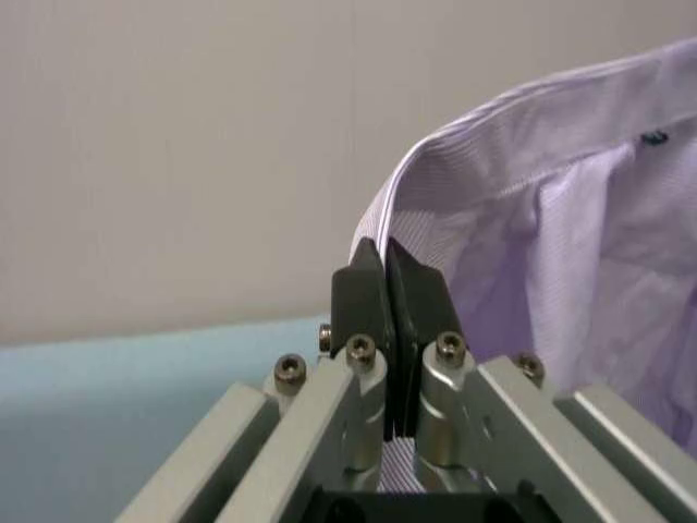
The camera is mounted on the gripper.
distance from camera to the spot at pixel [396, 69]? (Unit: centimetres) 60.0 centimetres or so.
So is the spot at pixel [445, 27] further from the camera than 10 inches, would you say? Yep
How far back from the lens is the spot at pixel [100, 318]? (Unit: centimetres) The camera is 65.0 centimetres from the spot at pixel [100, 318].
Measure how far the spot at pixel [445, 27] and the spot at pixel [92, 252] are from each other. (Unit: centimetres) Somewhere around 67.4 centimetres.
